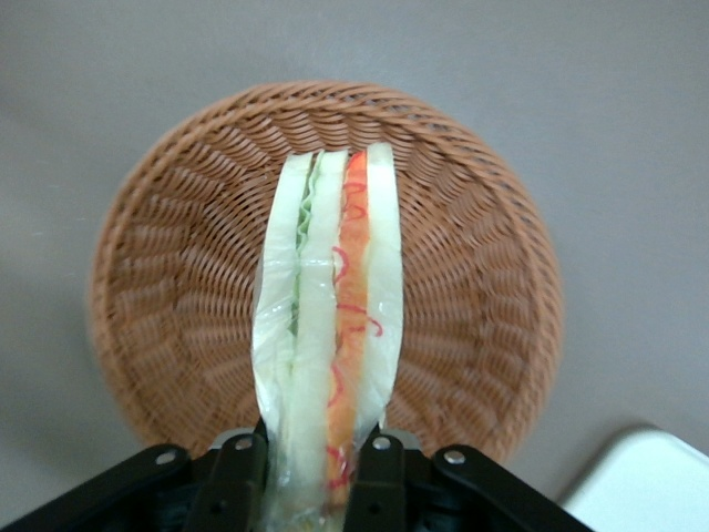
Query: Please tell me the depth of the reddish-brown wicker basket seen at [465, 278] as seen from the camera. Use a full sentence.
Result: Looking through the camera, the reddish-brown wicker basket seen at [465, 278] is about 11.7 inches away.
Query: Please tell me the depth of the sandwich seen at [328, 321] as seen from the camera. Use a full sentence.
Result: Looking through the camera, the sandwich seen at [328, 321] is about 5.3 inches away.
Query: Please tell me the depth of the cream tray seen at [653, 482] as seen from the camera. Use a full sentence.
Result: Looking through the camera, the cream tray seen at [653, 482] is about 13.3 inches away.
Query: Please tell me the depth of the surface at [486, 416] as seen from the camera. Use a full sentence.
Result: Looking through the camera, the surface at [486, 416] is about 11.3 inches away.
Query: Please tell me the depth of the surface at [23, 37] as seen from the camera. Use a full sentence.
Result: Looking through the camera, the surface at [23, 37] is about 11.3 inches away.
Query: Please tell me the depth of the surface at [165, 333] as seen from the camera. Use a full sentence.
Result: Looking through the camera, the surface at [165, 333] is about 12.1 inches away.
